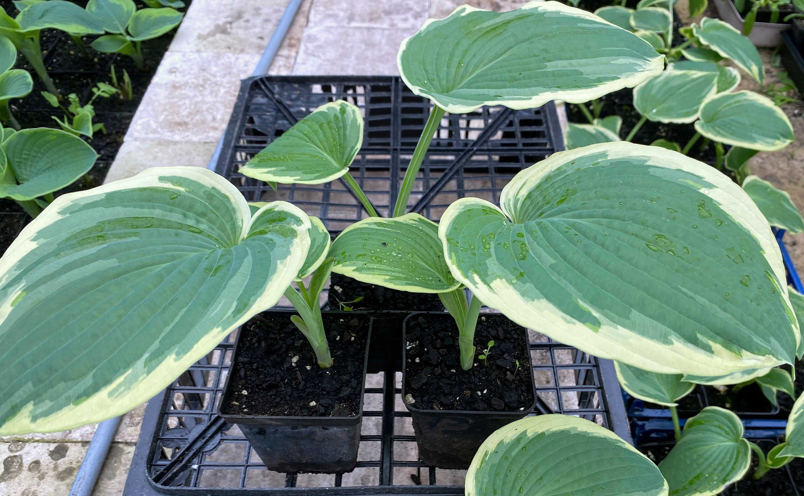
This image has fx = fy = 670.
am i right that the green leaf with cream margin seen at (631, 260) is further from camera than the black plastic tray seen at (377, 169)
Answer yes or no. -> no
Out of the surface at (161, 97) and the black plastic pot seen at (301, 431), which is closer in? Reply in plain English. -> Comparing the surface at (161, 97) and the black plastic pot seen at (301, 431), the smaller distance from the camera belongs to the black plastic pot seen at (301, 431).
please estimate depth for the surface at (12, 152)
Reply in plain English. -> From the lens, the surface at (12, 152) is about 63.4 cm away.
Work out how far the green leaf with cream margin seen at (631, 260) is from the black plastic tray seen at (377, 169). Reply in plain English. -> The green leaf with cream margin seen at (631, 260) and the black plastic tray seen at (377, 169) are 35.3 cm apart.
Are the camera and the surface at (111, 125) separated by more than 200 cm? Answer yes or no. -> no
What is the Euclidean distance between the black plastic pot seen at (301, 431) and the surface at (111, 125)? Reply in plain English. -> The real-world distance between the black plastic pot seen at (301, 431) and the surface at (111, 125) is approximately 63.3 cm.
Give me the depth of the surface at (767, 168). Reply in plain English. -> The photo places the surface at (767, 168) at a depth of 92.4 cm.
